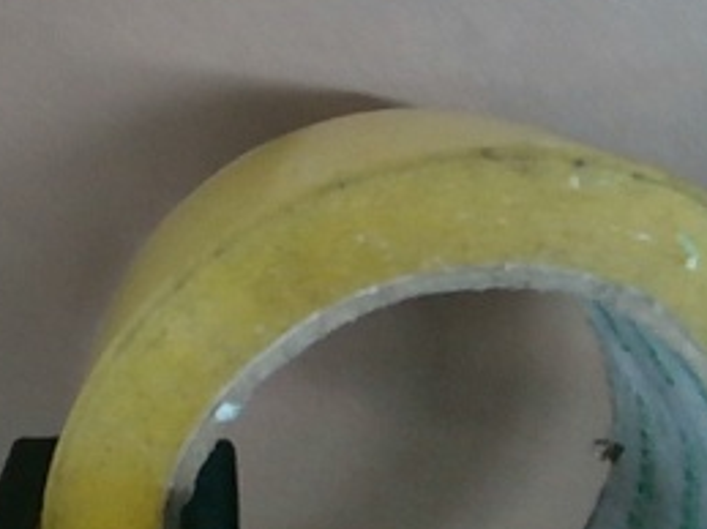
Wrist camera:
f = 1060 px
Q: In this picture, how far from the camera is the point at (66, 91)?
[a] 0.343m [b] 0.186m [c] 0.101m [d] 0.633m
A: b
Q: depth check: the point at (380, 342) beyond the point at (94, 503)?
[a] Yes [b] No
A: a
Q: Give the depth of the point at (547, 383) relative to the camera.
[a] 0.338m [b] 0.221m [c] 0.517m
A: b
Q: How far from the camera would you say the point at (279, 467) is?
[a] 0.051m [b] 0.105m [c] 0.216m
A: c
